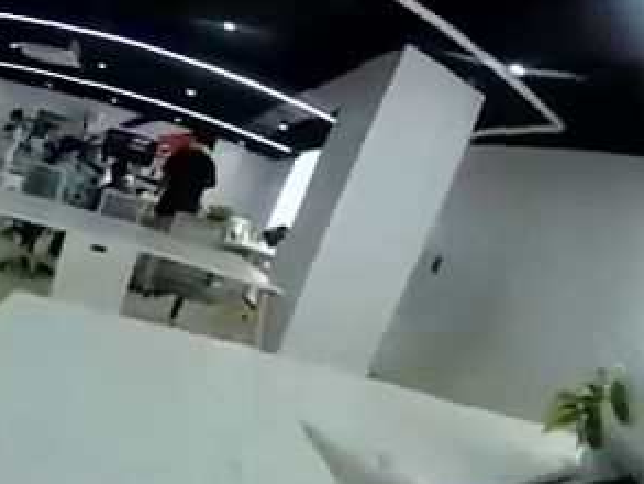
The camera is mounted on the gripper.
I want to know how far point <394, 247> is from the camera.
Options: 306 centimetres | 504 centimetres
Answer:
306 centimetres
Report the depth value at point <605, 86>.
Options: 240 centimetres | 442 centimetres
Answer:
240 centimetres
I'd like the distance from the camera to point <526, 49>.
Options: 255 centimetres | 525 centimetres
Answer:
255 centimetres
